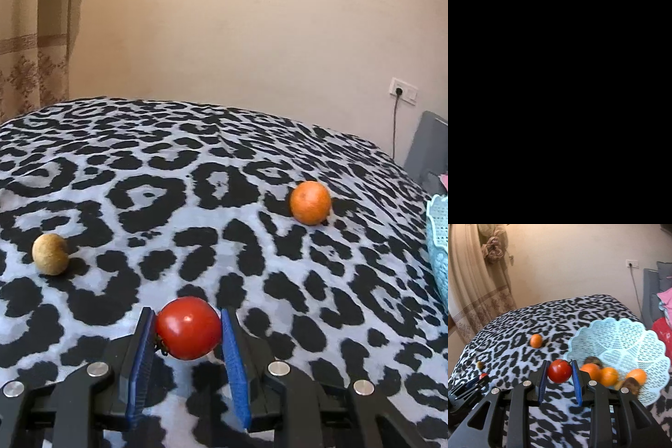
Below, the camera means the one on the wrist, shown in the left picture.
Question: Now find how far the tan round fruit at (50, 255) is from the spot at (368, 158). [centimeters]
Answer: Around 52.2 centimeters.

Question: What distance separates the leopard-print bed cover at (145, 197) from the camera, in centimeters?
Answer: It's 24.2 centimeters away.

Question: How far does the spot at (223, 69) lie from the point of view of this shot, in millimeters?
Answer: About 1052 millimeters from the camera.

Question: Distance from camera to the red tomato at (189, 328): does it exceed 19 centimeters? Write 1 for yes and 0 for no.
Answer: 0

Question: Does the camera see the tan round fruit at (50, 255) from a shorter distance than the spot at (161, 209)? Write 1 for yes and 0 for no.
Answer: 1

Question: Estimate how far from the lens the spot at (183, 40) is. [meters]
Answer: Estimated at 0.970 meters.

